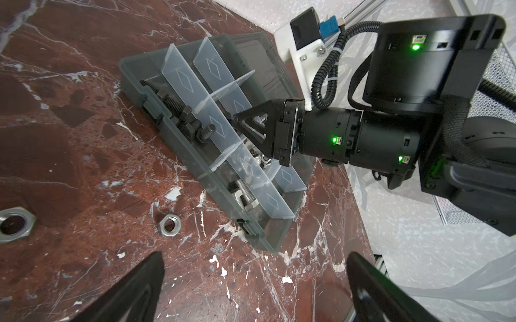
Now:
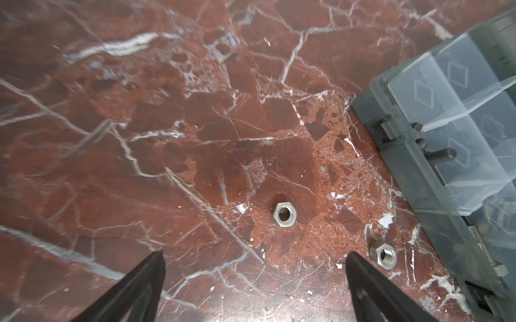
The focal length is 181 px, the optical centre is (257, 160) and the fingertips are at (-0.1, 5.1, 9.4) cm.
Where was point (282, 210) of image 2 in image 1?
[10, 220]
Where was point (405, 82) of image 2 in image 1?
[171, 69]
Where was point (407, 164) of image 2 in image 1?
[174, 140]
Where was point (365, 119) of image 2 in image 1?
[135, 102]
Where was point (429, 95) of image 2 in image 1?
[188, 82]
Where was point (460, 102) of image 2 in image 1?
[204, 88]
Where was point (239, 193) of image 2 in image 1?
out of view
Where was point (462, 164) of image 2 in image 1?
[222, 135]
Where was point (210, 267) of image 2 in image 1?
out of view
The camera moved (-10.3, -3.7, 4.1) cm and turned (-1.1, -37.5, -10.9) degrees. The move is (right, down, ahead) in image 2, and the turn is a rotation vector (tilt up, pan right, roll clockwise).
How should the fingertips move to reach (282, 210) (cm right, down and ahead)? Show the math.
In image 1: (10, 220)
Lens distortion: small
Without the rotation = (10, 220) rotated by (1.1, 37.5, 10.9) degrees = (201, 173)
Parallax in x = 201 - 282 = -81 px
Pixels from centre = 201 - 257 = -56 px
Depth = (focal length · move right - pixels from centre · move ahead) / parallax = (181 · (-10.3) - (-56) · 4.1) / (-81) = (-1864.3 - (-229.6)) / (-81) = -1634.7 / (-81) = 20.2 cm
Right of the camera ≈ 2.8 cm
Down from the camera ≈ 5.2 cm
Offset = (right, down, depth) - fingertips = (2.8, 5.2, 20.2) - (-0.1, 5.1, 9.4) = (2.9, 0.1, 10.8) cm
Would closing now pinch that exact spot? no
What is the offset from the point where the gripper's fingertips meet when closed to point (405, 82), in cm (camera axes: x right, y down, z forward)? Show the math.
In image 1: (171, 69)
Lens distortion: small
Without the rotation = (171, 69) rotated by (1.1, 37.5, 10.9) degrees = (313, 66)
Parallax in x = 313 - 405 = -92 px
Pixels from centre = 313 - 257 = 56 px
Depth = (focal length · move right - pixels from centre · move ahead) / parallax = (181 · (-10.3) - 56 · 4.1) / (-92) = (-1864.3 - 229.6) / (-92) = -2093.9 / (-92) = 22.8 cm
Right of the camera ≈ 18.8 cm
Down from the camera ≈ -9.2 cm
Offset = (right, down, depth) - fingertips = (18.8, -9.2, 22.8) - (-0.1, 5.1, 9.4) = (18.9, -14.3, 13.4) cm
Would closing now pinch that exact spot? no
